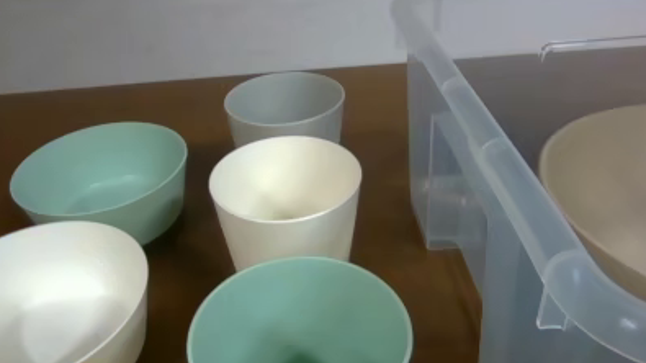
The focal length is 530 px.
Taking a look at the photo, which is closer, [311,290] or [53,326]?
[311,290]

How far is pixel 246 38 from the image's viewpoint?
581mm

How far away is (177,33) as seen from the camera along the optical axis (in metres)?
0.572

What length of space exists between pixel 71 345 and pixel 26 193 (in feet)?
0.409

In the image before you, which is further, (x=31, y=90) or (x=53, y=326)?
(x=31, y=90)

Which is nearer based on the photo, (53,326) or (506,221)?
(506,221)

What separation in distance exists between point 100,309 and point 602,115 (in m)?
0.327

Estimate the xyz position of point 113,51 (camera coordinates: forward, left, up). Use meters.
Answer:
(0.577, 0.231, 0.143)

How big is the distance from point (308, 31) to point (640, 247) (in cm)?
38.1

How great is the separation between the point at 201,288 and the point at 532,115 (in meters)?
0.245

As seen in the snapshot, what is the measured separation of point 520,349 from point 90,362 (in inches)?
6.99

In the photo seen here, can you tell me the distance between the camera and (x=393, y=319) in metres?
0.198

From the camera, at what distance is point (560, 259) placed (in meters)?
0.139

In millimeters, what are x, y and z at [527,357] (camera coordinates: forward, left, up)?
(201, -76, -66)

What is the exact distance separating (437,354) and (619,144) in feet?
0.598

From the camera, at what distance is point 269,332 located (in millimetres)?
223

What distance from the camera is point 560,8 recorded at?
32.6 cm

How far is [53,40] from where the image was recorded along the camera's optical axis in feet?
1.856

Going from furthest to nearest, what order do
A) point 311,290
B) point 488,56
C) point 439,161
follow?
1. point 488,56
2. point 439,161
3. point 311,290

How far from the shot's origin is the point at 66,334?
28.2 centimetres

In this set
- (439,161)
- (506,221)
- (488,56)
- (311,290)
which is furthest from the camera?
(488,56)

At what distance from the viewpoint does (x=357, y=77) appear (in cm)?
57.9

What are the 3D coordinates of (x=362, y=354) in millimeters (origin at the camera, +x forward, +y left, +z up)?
(223, -16, -73)
